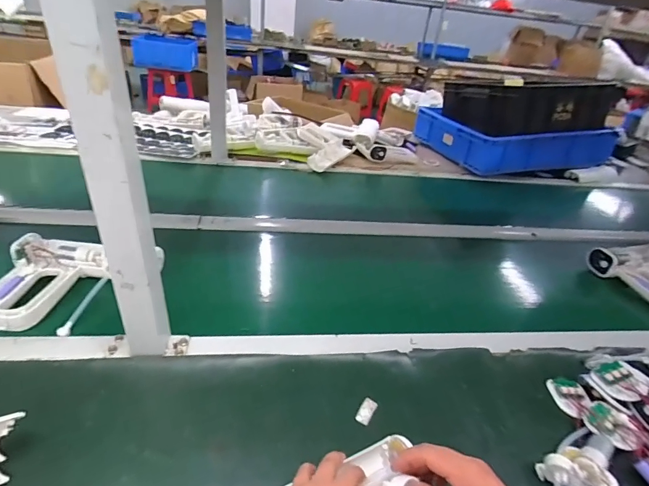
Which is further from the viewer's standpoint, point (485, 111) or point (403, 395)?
point (485, 111)

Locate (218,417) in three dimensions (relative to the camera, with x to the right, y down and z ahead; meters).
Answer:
(-0.122, 0.201, 0.449)

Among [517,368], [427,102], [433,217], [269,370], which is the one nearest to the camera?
[269,370]

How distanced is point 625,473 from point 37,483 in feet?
2.045

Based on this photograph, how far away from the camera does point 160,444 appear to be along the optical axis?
420 mm

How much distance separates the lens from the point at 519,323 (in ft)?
4.425

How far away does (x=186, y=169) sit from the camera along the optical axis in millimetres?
1114

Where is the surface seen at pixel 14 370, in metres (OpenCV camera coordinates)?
(-0.379, 0.157, 0.477)

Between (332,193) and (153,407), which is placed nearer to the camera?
(153,407)

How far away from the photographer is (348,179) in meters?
1.183

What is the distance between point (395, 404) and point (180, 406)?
0.862ft

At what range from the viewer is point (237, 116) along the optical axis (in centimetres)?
177.6

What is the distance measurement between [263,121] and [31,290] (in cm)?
93.1

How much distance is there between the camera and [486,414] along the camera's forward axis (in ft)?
1.628

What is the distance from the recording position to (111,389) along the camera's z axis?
46.6 centimetres

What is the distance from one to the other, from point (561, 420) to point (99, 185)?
0.613 meters

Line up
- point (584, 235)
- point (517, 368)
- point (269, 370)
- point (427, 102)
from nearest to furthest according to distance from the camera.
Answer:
point (269, 370), point (517, 368), point (584, 235), point (427, 102)

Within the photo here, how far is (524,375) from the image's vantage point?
561 millimetres

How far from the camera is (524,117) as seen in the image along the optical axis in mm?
1238

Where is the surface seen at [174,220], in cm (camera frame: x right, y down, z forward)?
(-31.1, -4.7, 81.0)

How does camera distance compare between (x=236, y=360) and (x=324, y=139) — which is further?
(x=324, y=139)

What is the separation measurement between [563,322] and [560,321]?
1.0 cm

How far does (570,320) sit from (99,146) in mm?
1204
